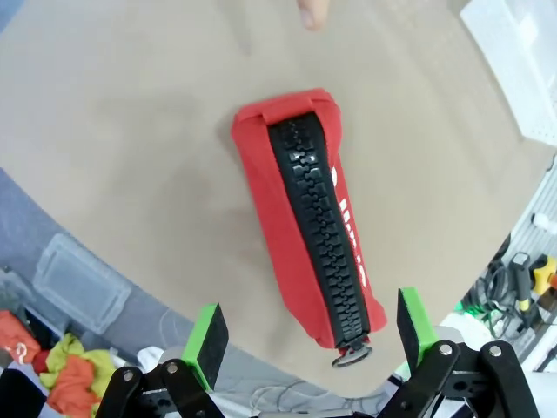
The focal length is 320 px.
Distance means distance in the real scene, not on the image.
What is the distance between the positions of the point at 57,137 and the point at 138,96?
0.08 m

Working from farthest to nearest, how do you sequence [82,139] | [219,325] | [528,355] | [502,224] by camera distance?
[528,355], [502,224], [82,139], [219,325]

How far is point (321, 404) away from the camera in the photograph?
5.291 ft

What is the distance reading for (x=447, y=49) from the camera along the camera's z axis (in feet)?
0.89

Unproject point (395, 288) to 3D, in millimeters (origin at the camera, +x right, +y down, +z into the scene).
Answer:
(134, 86, 340)

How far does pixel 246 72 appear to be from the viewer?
0.24 m

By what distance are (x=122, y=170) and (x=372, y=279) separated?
268 mm

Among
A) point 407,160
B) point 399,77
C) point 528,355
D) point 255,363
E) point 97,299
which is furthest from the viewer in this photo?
point 255,363

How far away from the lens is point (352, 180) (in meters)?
0.29

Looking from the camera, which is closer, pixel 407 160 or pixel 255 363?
pixel 407 160

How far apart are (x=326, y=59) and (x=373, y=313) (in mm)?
216

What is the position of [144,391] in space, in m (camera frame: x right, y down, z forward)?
(-0.045, 0.059, 0.087)

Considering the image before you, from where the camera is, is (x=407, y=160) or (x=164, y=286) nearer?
(x=164, y=286)

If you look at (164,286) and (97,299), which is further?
(97,299)

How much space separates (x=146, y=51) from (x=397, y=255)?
1.023 feet

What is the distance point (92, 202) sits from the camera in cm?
23.3

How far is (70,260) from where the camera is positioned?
1.09 m

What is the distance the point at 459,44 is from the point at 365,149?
0.17 metres

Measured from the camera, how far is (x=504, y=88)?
299mm

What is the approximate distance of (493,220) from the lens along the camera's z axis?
0.36 metres

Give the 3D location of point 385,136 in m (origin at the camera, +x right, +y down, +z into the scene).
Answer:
(0.101, -0.073, 0.282)

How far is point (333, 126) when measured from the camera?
7.32 inches

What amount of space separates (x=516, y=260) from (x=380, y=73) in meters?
0.61
